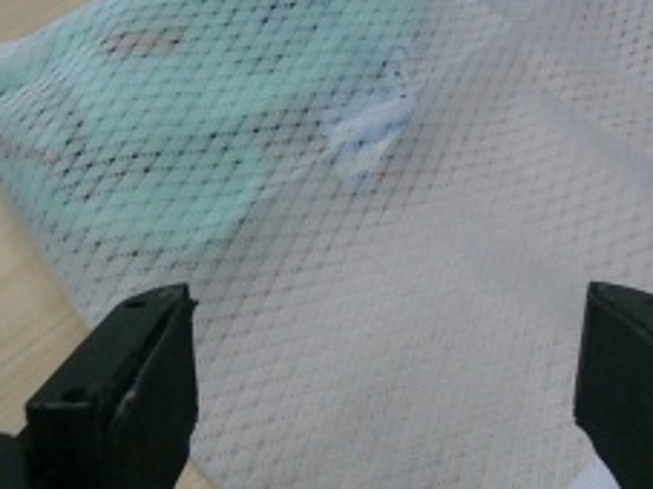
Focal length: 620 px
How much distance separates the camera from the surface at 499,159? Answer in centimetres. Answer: 24.0
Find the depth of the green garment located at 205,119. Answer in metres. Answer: 0.239
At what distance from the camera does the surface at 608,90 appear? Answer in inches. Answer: 10.5
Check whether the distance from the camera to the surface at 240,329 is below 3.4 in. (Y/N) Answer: N
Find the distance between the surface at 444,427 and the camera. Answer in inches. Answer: 6.9
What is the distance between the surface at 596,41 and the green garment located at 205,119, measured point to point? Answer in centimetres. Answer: 18.3
